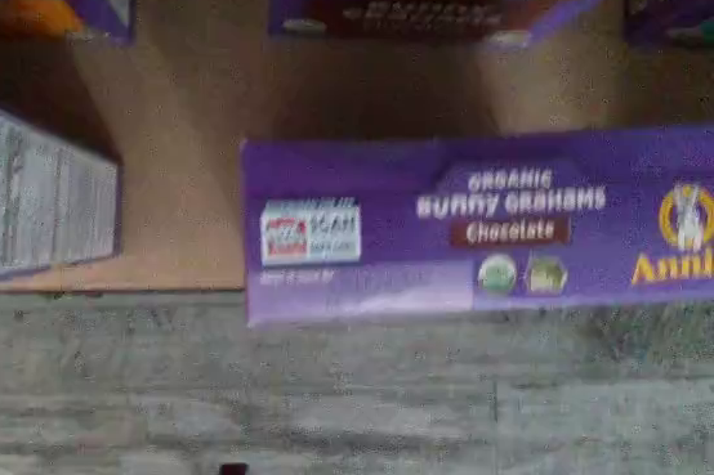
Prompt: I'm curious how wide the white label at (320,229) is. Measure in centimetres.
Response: 1.5 cm

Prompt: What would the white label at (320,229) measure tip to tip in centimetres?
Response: 2.5 cm

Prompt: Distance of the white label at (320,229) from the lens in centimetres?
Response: 19.3 cm

